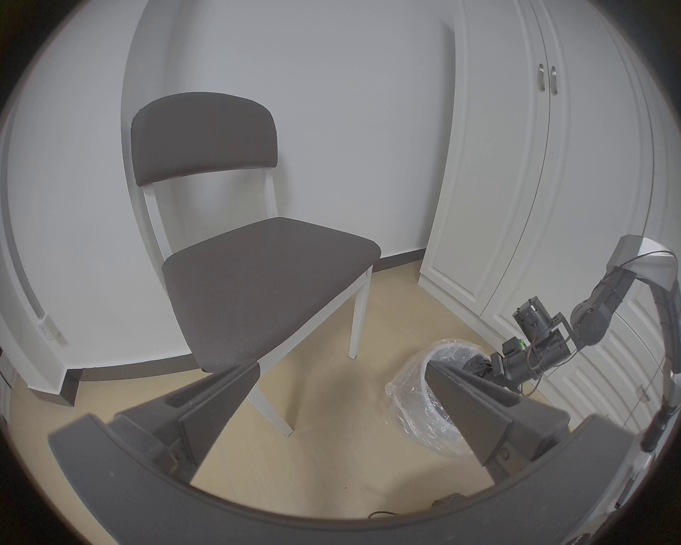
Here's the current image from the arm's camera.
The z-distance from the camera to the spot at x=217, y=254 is 334 mm.
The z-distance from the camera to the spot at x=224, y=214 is 584 mm.
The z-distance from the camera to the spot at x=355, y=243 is 392 mm.
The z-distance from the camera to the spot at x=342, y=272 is 304 mm.
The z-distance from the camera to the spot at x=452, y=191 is 685 mm.
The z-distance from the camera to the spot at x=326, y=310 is 313 mm.
